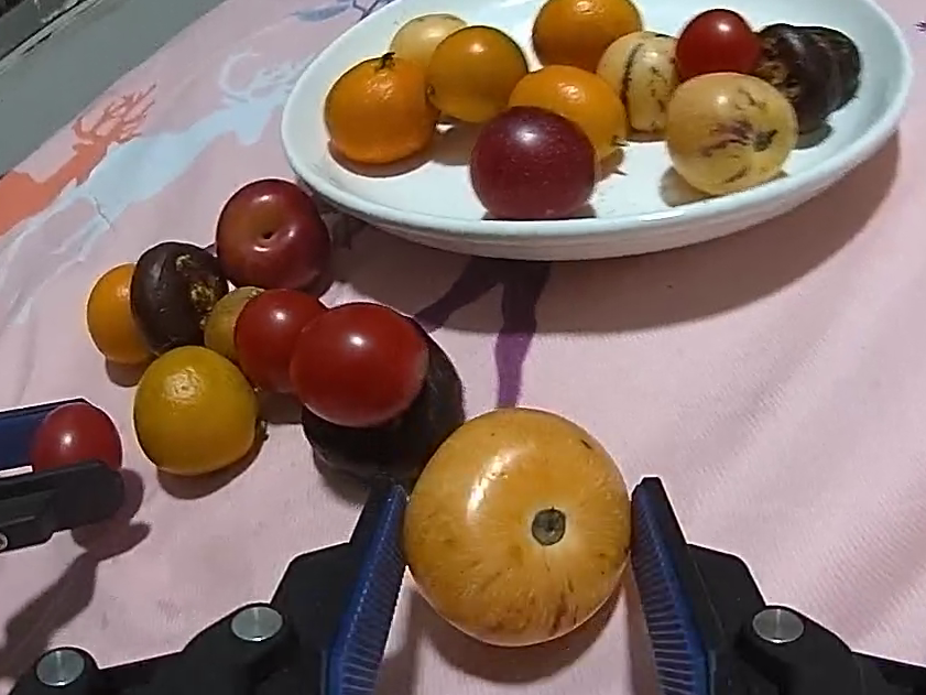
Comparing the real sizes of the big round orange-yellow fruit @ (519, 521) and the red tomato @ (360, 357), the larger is the big round orange-yellow fruit.
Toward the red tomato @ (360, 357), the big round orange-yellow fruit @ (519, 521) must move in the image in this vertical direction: up.
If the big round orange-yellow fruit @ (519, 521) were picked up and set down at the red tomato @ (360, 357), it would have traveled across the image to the left.
